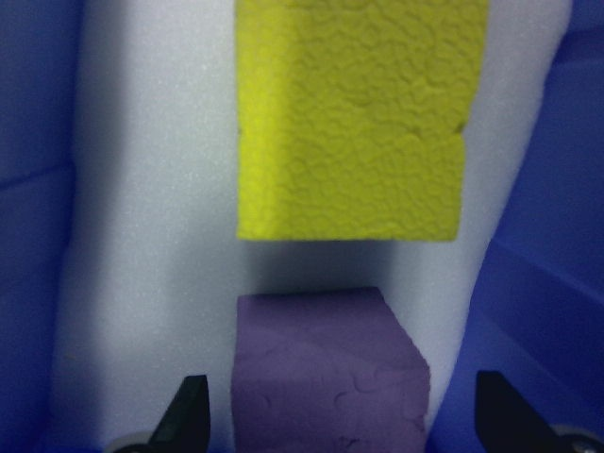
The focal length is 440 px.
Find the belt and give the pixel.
Not in the image.
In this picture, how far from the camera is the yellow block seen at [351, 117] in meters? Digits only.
0.102
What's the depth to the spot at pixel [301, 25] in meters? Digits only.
0.096
